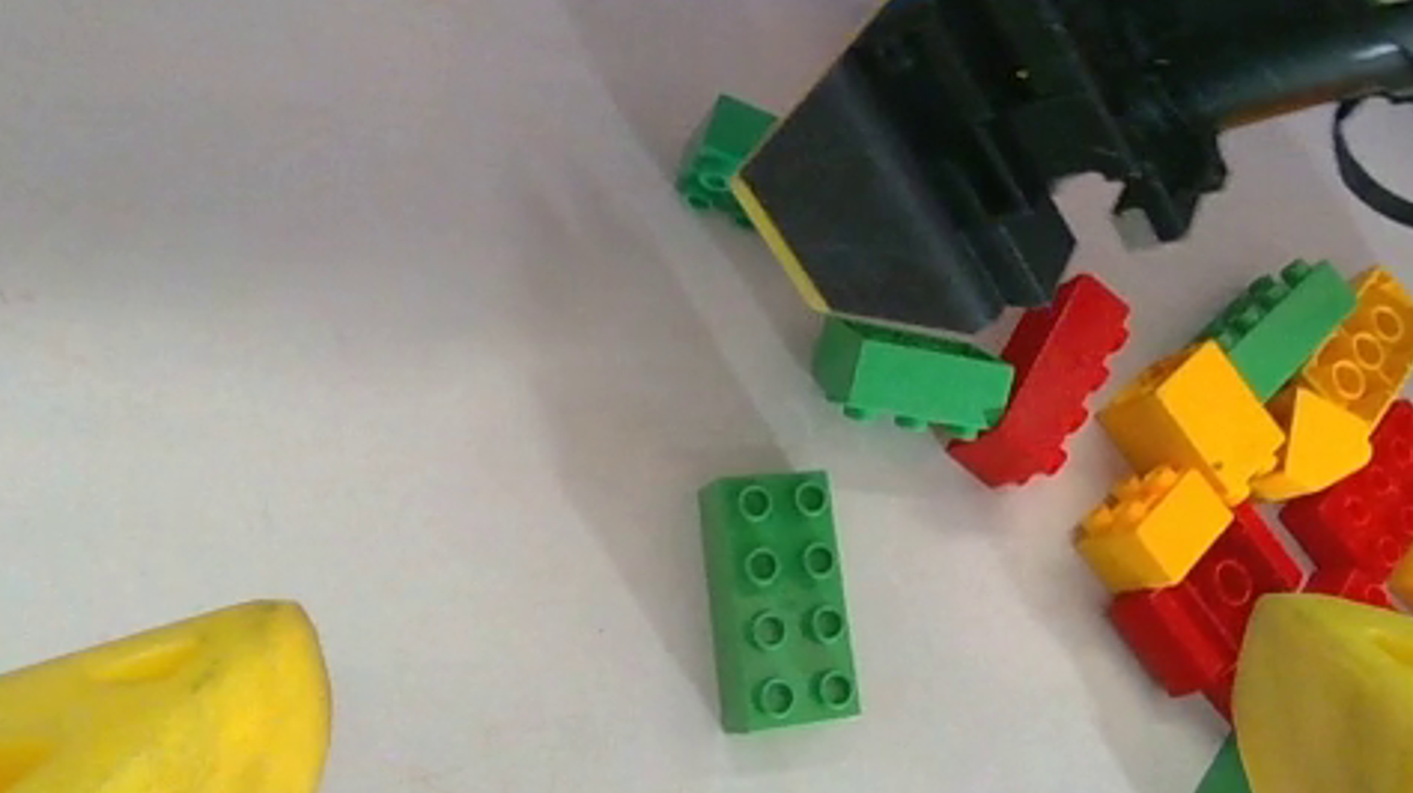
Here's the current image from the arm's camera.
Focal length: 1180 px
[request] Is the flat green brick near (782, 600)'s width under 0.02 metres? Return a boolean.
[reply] False
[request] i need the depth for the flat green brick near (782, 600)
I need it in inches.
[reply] 11.9 inches.
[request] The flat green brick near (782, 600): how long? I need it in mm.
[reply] 62 millimetres.
